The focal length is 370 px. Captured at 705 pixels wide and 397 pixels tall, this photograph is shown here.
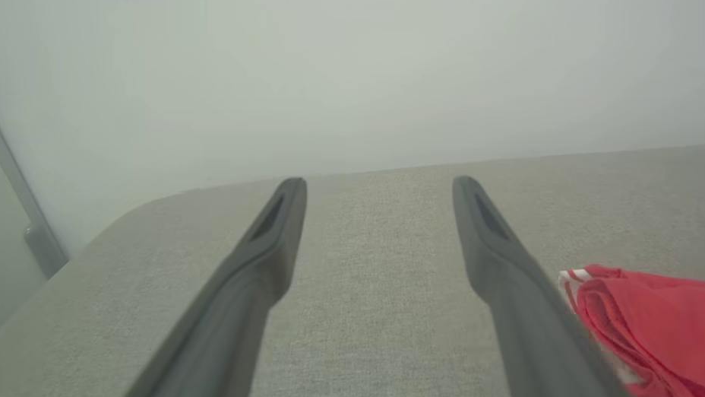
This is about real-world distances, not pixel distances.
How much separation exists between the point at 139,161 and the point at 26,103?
0.209m

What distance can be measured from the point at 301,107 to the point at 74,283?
1.289 ft

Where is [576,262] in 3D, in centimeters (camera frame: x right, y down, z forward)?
(18.6, 5.4, 29.5)

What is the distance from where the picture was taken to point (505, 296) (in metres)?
0.072

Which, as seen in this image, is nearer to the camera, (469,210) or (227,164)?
(469,210)

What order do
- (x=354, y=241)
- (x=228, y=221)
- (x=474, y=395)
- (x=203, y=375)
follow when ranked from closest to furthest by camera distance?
(x=203, y=375) → (x=474, y=395) → (x=354, y=241) → (x=228, y=221)

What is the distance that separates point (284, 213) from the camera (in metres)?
0.089

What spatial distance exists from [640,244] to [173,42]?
0.687 metres

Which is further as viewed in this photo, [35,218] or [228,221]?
[35,218]

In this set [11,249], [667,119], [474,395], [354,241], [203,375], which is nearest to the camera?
[203,375]

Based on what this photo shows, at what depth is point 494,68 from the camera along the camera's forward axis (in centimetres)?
58.9

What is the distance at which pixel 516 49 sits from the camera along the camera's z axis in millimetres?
572

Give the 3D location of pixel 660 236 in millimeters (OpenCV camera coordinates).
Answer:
(276, 36, 305)

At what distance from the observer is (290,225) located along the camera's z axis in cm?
9.0

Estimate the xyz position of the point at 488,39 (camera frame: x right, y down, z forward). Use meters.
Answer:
(0.223, -0.259, 0.568)

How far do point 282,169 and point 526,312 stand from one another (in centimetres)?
66.2

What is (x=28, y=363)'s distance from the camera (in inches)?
12.25

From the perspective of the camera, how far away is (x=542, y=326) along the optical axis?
0.062m

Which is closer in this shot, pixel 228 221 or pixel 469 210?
pixel 469 210

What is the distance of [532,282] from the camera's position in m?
0.068

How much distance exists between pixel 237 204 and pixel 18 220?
21.46 inches

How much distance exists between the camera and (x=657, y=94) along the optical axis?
0.591 meters

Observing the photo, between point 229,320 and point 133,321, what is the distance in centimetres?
31.2
